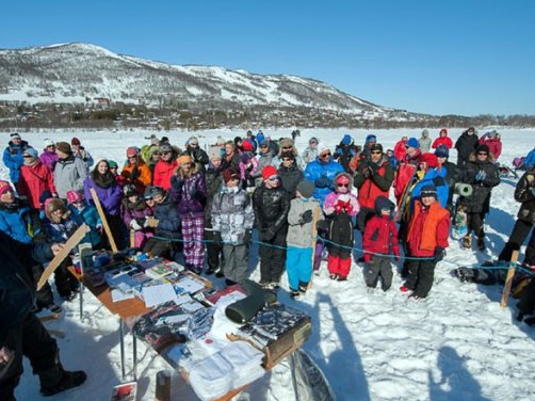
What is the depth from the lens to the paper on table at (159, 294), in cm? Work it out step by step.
Edges: (142, 299), (174, 288)
Actual size parallel to the image plane ≈ 36.5 cm
Size in pixels = √((174 − 142)² + (299 − 288)²) = 34 px
Focal length ≈ 350 px
Distance from the camera = focal length × actual size / size in pixels = 350 × 36.5 / 34 = 375.7 cm
